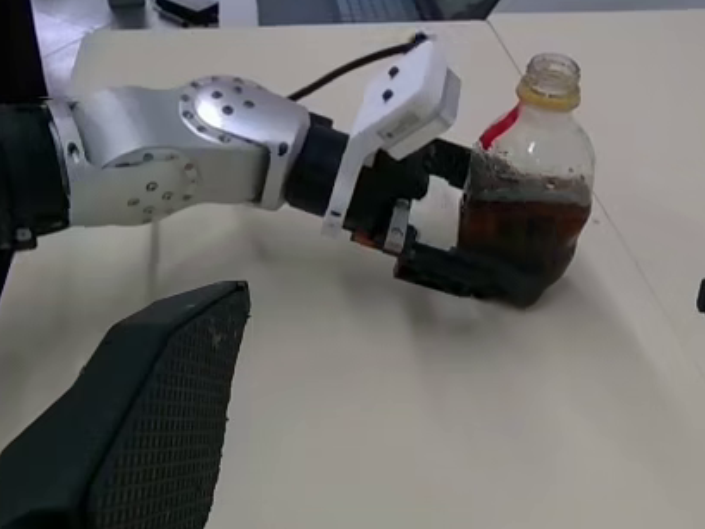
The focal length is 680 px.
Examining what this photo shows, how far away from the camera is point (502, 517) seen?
0.320 meters

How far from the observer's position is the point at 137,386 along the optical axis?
0.069 metres

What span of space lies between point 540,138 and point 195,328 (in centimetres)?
30.7

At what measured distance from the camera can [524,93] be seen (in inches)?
13.92

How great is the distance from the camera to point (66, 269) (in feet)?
1.423

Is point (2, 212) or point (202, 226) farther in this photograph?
point (202, 226)

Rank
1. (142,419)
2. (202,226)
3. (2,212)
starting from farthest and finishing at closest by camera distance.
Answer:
(202,226)
(2,212)
(142,419)

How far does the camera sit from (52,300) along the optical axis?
1.362ft

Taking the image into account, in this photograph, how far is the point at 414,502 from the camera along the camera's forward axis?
1.073 ft

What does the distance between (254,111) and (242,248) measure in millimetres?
112

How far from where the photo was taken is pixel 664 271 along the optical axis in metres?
0.427

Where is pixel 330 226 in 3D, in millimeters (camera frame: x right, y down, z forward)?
(-11, -21, 368)

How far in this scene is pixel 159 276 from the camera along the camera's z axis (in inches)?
16.72

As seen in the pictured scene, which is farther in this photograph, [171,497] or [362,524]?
[362,524]

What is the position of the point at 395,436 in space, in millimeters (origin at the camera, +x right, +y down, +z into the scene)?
(23, 88, 351)

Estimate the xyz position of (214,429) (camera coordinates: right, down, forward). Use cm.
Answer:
(-1.8, 2.1, 9.0)

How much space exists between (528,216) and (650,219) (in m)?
0.145

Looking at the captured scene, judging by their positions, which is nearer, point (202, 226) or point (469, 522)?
point (469, 522)

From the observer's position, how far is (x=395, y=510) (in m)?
0.325

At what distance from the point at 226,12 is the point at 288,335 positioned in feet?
2.388

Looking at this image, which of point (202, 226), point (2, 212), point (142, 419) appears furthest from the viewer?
point (202, 226)

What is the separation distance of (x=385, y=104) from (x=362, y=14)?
70.5 cm

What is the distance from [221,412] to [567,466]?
28.6 centimetres
